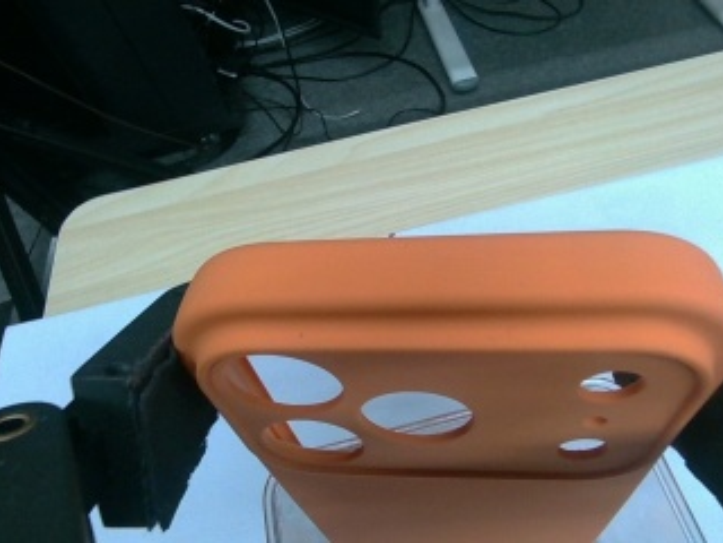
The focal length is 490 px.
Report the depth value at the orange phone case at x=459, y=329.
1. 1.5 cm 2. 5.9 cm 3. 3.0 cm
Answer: 2.
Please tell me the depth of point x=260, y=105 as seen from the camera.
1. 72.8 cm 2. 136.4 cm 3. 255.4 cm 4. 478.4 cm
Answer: 2.
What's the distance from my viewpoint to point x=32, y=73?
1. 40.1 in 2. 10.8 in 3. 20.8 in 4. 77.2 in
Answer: 1.
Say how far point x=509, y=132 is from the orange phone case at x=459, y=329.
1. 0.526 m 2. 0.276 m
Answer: 2.
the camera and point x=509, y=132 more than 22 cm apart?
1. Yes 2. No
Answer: 1.
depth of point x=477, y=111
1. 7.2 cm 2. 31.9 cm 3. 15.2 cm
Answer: 2.
